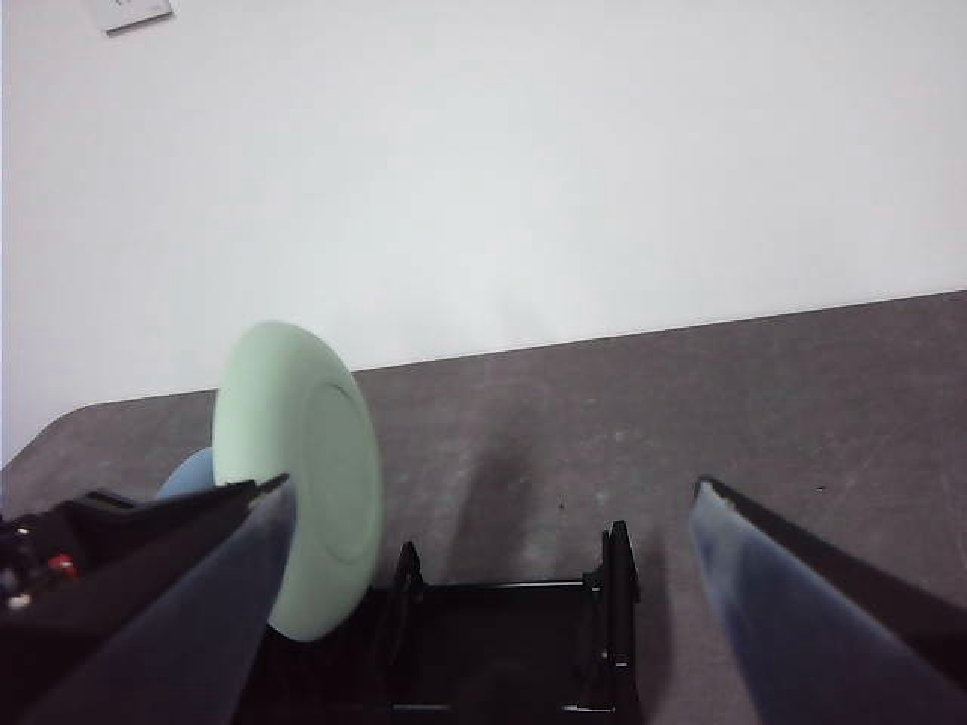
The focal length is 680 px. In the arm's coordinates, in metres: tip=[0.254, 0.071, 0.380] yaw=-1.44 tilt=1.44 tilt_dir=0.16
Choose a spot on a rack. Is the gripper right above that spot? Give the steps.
Rack: pixel (514, 636)
Where the gripper would land: below the picture
Gap right in the picture ≈ -0.052 m
Gap up in the picture ≈ 0.256 m
Picture right, in the arm's axes = (cos(yaw), sin(yaw)) = (cos(-1.44), sin(-1.44)) = (0.130, -0.991)
Picture up, in the arm's axes = (-sin(yaw), cos(yaw)) = (0.991, 0.130)
Move = gap right * picture right + gap up * picture up = -0.052 * (0.130, -0.991) + 0.256 * (0.991, 0.130) = (0.247, 0.085) m
New position = tip + move = (0.254, 0.071) + (0.247, 0.085) = (0.501, 0.156) m
Length of the move = sqrt(0.247^2 + 0.085^2) = 0.261 m
Lined up (within 0.02 m)? 0.261 >= 0.02, so no
